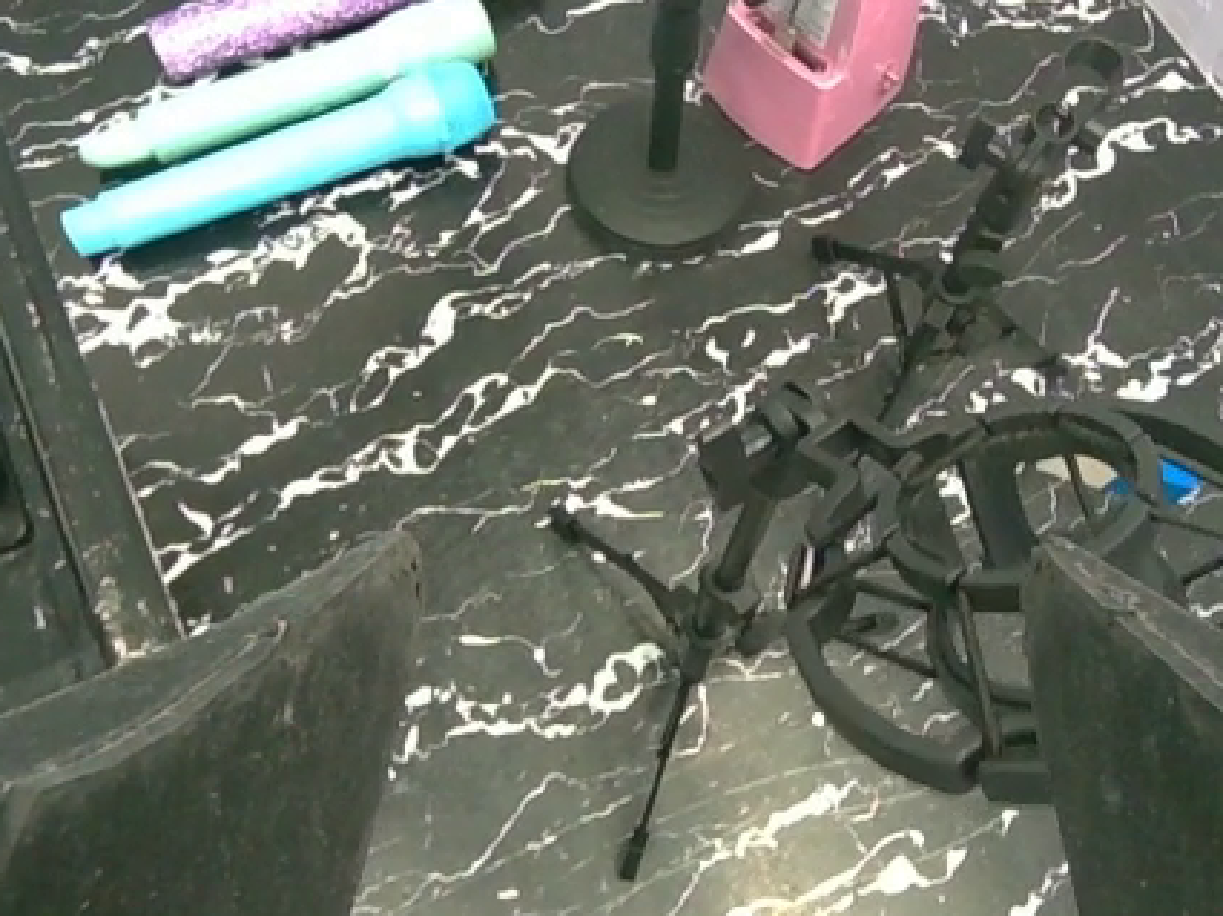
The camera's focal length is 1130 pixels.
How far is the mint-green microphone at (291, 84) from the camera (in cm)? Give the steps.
True size ≈ 23.5 cm
Opposite edges: (82, 153), (489, 20)
Apparent size = √((489 − 82)² + (153 − 20)²) = 428 px
Distance = focal length × true size ÷ apparent size = 1130 × 23.5 ÷ 428 = 62.0 cm
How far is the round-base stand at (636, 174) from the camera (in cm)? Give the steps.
True size ≈ 10.5 cm
Opposite edges: (568, 162), (746, 195)
Apparent size = √((746 − 568)² + (195 − 162)²) = 181 px
Distance = focal length × true size ÷ apparent size = 1130 × 10.5 ÷ 181 = 65.6 cm
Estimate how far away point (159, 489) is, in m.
0.56
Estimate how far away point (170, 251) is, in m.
0.62
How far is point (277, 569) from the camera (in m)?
0.56
